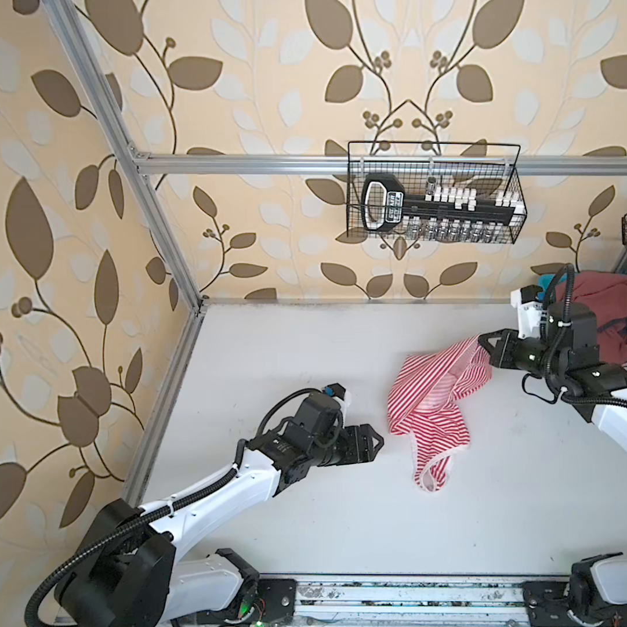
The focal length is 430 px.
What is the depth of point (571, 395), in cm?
58.8
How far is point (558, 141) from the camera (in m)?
0.911
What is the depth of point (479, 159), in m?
0.923
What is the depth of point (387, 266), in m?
1.168
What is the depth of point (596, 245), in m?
1.108
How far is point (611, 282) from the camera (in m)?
1.100
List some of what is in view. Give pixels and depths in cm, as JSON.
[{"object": "black tool with vials", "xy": [437, 210], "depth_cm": 85.1}]
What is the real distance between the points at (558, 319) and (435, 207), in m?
0.357
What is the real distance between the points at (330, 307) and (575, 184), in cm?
68.7
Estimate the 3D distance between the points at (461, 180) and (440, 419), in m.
0.532
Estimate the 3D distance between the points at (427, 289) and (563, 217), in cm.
39.6
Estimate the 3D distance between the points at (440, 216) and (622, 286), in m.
0.565
